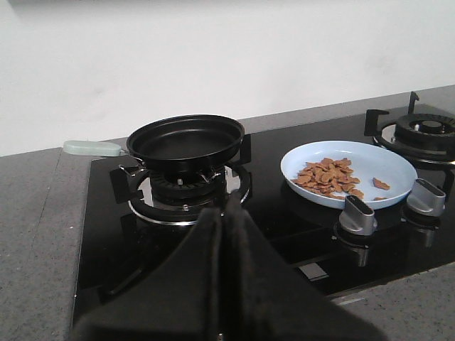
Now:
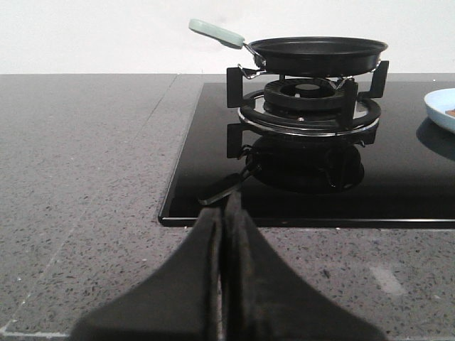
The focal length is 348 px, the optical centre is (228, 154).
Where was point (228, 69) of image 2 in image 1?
[111, 171]
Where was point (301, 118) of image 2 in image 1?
[185, 206]
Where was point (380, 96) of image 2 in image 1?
[249, 161]
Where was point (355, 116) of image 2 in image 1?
[231, 190]
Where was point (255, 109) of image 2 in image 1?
[144, 198]
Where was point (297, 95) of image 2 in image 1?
[179, 181]
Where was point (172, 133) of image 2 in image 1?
[66, 245]
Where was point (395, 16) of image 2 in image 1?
[254, 70]
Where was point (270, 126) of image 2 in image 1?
[160, 220]
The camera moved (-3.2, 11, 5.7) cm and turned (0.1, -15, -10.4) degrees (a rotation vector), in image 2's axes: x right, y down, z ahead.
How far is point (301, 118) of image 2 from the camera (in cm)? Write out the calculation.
Match in image 1: (185, 206)
Lens distortion: small
Without the rotation = (185, 206) rotated by (-0.1, 15, 10.4) degrees = (267, 206)
Parallax in y = 206 - 118 = 88 px
Pixels from centre = 206 - 154 = 52 px
Depth = (focal length * move down - pixels from centre * move ahead) / parallax = (348 * 11 - 52 * 5.7) / 88 = (3828 - 296.4) / 88 = 3531.6 / 88 = 40.1 cm
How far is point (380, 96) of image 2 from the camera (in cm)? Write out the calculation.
Match in image 1: (249, 161)
Lens distortion: small
Without the rotation = (249, 161) rotated by (-0.1, 15, 10.4) degrees = (342, 174)
Parallax in y = 174 - 96 = 78 px
Pixels from centre = 174 - 154 = 20 px
Depth = (focal length * move down - pixels from centre * move ahead) / parallax = (348 * 11 - 20 * 5.7) / 78 = (3828 - 114) / 78 = 3714 / 78 = 47.6 cm
